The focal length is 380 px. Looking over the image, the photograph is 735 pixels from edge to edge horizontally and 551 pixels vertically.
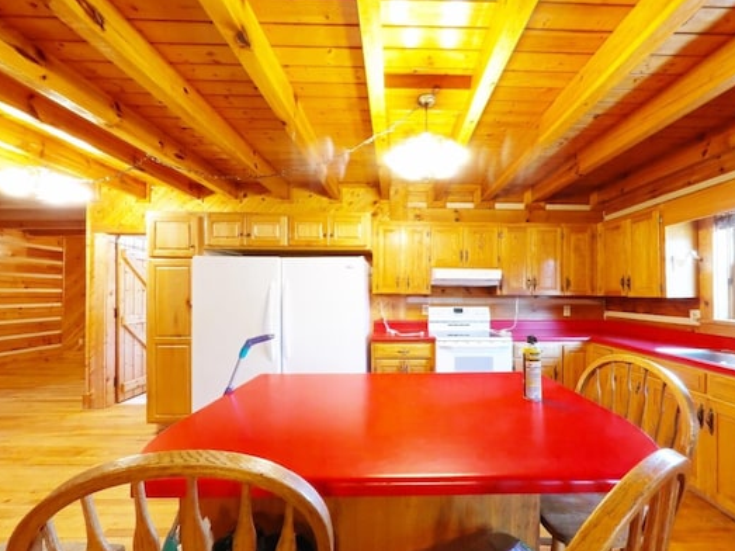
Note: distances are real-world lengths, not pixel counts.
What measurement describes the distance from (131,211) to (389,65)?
11.2ft

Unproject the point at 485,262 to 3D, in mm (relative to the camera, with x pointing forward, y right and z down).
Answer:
(3720, 1181, -126)

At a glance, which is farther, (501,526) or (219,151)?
(219,151)

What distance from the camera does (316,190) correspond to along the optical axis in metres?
4.02

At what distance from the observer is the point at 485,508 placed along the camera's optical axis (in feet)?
3.38

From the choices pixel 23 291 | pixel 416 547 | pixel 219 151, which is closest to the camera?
pixel 416 547

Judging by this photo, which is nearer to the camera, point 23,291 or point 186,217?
point 186,217

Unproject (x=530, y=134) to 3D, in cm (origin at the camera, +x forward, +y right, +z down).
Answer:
(251, 109, -93)

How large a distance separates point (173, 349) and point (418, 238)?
8.26ft

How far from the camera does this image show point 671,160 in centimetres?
285

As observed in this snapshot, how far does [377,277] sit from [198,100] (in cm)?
209

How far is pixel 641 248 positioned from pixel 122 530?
13.4 ft

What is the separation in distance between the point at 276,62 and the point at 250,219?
6.78 feet

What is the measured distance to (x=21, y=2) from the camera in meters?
1.62

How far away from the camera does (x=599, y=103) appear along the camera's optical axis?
2120mm

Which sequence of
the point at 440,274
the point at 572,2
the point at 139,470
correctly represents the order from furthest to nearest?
1. the point at 440,274
2. the point at 572,2
3. the point at 139,470

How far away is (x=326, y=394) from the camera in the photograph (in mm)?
1475

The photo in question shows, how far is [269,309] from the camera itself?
323 cm

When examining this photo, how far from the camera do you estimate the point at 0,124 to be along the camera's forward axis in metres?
2.84

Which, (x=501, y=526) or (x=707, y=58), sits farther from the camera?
(x=707, y=58)

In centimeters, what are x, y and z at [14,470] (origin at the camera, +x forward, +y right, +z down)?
(285, -247, 138)

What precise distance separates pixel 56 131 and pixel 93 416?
2748mm

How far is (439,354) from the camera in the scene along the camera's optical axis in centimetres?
329
